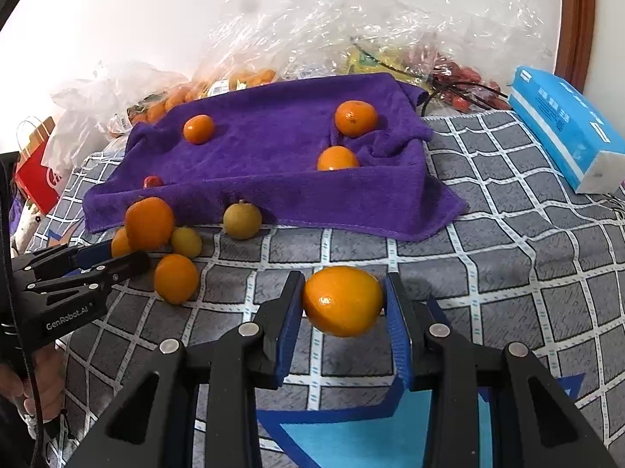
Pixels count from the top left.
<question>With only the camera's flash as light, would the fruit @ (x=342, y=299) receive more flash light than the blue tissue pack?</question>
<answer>yes</answer>
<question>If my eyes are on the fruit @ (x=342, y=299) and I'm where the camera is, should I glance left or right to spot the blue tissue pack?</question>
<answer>right</answer>
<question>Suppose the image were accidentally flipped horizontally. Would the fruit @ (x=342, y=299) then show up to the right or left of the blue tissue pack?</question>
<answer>right</answer>
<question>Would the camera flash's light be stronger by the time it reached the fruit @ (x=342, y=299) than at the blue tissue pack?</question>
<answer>yes</answer>
